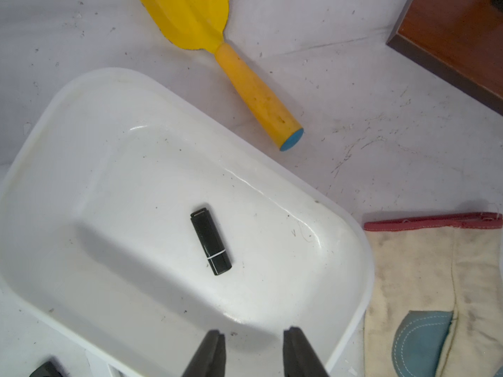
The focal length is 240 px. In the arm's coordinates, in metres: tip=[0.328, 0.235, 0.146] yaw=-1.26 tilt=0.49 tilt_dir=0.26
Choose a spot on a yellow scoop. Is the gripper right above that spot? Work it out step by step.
Yellow scoop: at (191, 21)
Spot straight below the gripper: (250, 270)
Error right in the picture ≈ -0.054 m
Error up in the picture ≈ 0.208 m
Picture right, in the arm's axes = (cos(yaw), sin(yaw)) = (cos(-1.26), sin(-1.26)) = (0.306, -0.952)
Picture up, in the arm's axes = (-sin(yaw), cos(yaw)) = (0.952, 0.306)
Move = error right * picture right + error up * picture up = -0.054 * (0.306, -0.952) + 0.208 * (0.952, 0.306) = (0.181, 0.115) m
New position = tip + move = (0.328, 0.235) + (0.181, 0.115) = (0.509, 0.350) m
Distance to move = sqrt(0.181^2 + 0.115^2) = 0.214 m
Lined up (within 0.02 m)? 0.214 >= 0.02, so no
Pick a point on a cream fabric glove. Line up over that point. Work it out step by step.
Cream fabric glove: at (436, 329)
Spot straight below the gripper: (250, 270)
Error right in the picture ≈ 0.176 m
Error up in the picture ≈ -0.051 m
Picture right, in the arm's axes = (cos(yaw), sin(yaw)) = (cos(-1.26), sin(-1.26)) = (0.306, -0.952)
Picture up, in the arm's axes = (-sin(yaw), cos(yaw)) = (0.952, 0.306)
Move = error right * picture right + error up * picture up = 0.176 * (0.306, -0.952) + (-0.051) * (0.952, 0.306) = (0.005, -0.183) m
New position = tip + move = (0.328, 0.235) + (0.005, -0.183) = (0.333, 0.052) m
Distance to move = sqrt(0.005^2 + (-0.183)^2) = 0.183 m
Lined up to begin with (within 0.02 m)? 0.183 >= 0.02, so no
